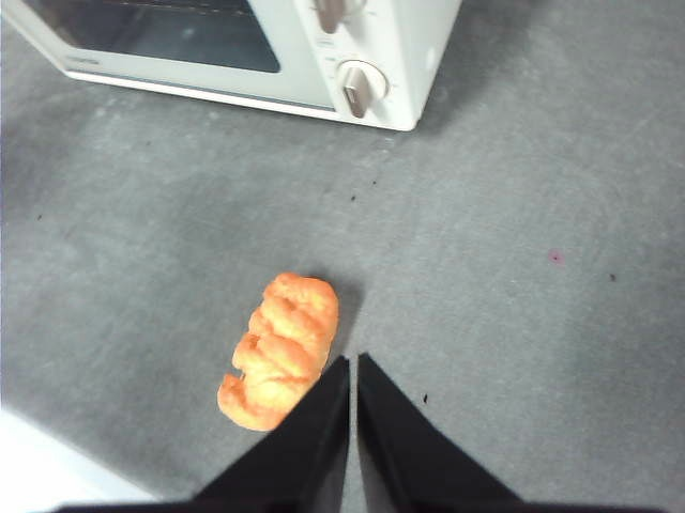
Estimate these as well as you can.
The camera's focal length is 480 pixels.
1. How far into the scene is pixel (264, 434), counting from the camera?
337 mm.
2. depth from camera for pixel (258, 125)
445 mm.
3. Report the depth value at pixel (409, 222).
373 mm.
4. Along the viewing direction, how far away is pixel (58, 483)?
354 mm.
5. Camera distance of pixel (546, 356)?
314 mm.
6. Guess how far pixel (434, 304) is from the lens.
344 mm.
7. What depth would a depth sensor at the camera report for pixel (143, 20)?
499 mm.
